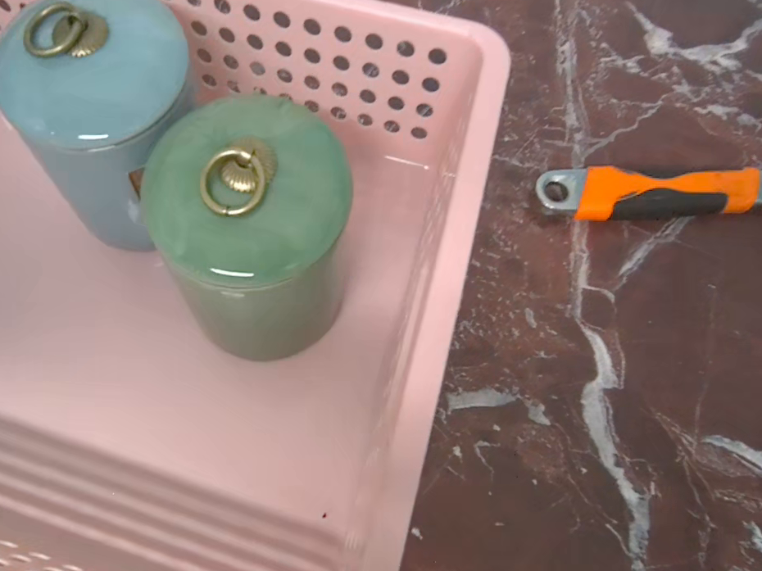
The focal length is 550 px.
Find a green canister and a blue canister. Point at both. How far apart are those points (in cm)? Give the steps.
Green canister: at (246, 196), depth ≈ 19.6 cm
Blue canister: at (93, 90), depth ≈ 21.4 cm
Difference in the image plane ≈ 7.5 cm
Depth difference = 21.4 - 19.6 = 1.8 cm
Total distance = √(difference in the image plane² + depth difference²) = √(7.5² + 1.8²) = 7.7 cm
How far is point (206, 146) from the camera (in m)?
0.205
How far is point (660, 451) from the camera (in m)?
0.262
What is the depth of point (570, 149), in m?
0.317
